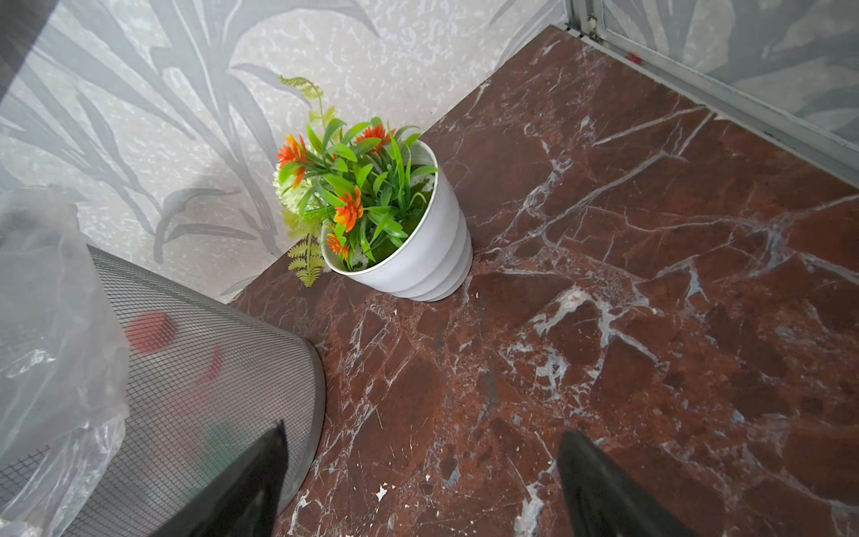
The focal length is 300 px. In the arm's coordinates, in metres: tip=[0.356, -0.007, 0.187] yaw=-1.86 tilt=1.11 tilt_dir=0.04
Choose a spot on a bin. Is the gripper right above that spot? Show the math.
Bin: pixel (209, 372)
Spot straight below the gripper: (549, 455)
Gap right in the image ~ -0.241 m
Gap up in the image ~ 0.063 m
Image right, in the arm's axes = (cos(yaw), sin(yaw)) = (cos(-1.86), sin(-1.86)) = (-0.285, -0.958)
Image up, in the arm's axes = (-sin(yaw), cos(yaw)) = (0.958, -0.285)
Move = gap right * image right + gap up * image up = -0.241 * (-0.285, -0.958) + 0.063 * (0.958, -0.285) = (0.129, 0.213) m
New position = tip + move = (0.356, -0.007) + (0.129, 0.213) = (0.485, 0.206) m
Length of the move = sqrt(0.129**2 + 0.213**2) = 0.249 m
Lined up (within 0.02 m)? 0.249 >= 0.02, so no
